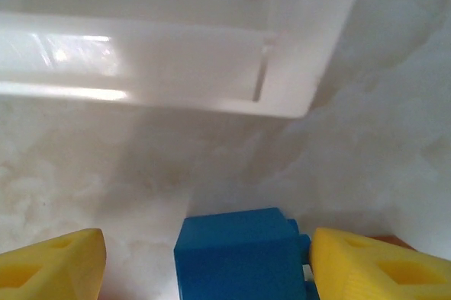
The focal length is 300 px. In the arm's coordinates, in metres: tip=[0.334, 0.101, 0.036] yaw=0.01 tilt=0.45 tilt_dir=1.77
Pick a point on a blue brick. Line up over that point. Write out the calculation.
Blue brick: pixel (237, 260)
Going straight down, the gripper lands at: (209, 243)
Error right in the picture ≈ 0.009 m
Error up in the picture ≈ -0.004 m
Picture right, in the arm's axes = (cos(yaw), sin(yaw)) = (cos(0.01), sin(0.01)) = (1.000, 0.010)
Picture up, in the arm's axes = (-sin(yaw), cos(yaw)) = (-0.010, 1.000)
Move = error right × picture right + error up × picture up = 0.009 × (1.000, 0.010) + (-0.004) × (-0.010, 1.000) = (0.009, -0.004) m
Goal = tip + move = (0.334, 0.101) + (0.009, -0.004) = (0.343, 0.097) m
Length of the move = √(0.009² + (-0.004)²) = 0.010 m
Lined up already (within 0.02 m)? 0.010 < 0.02, so yes
